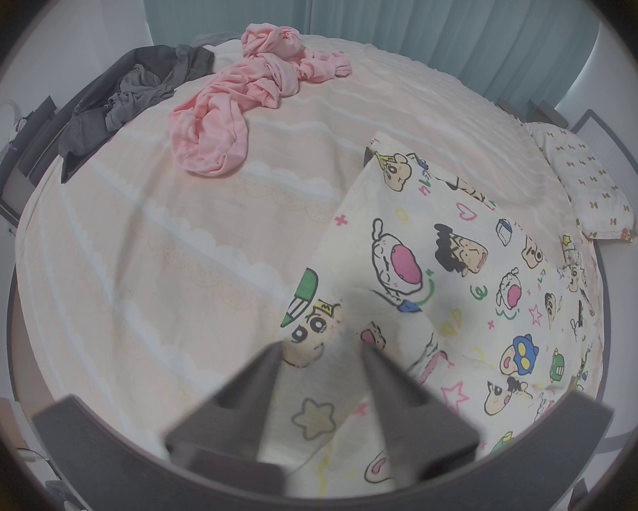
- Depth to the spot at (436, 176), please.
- 15 centimeters
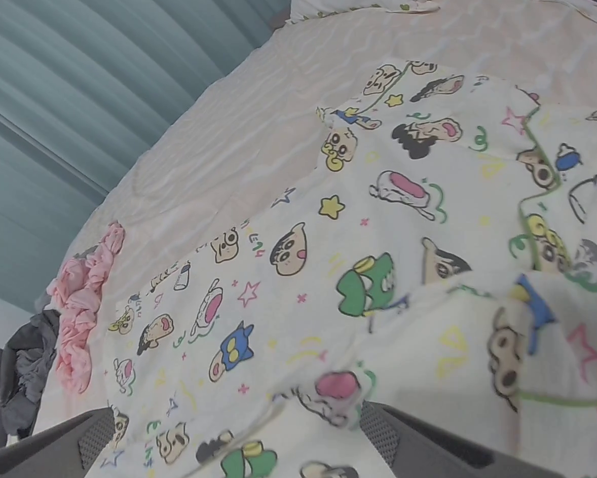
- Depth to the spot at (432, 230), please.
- 17 centimeters
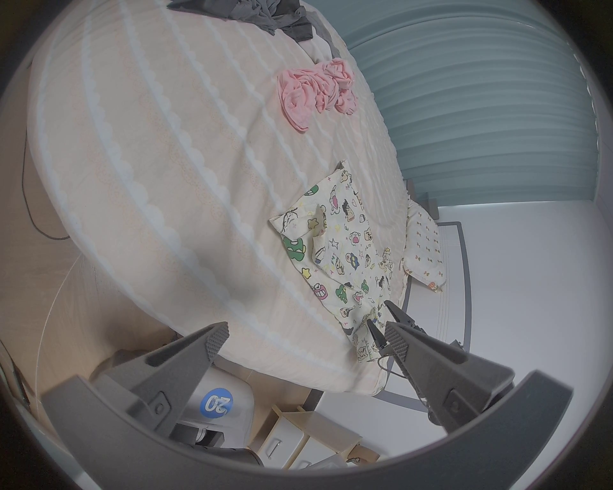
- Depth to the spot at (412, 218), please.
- 109 centimeters
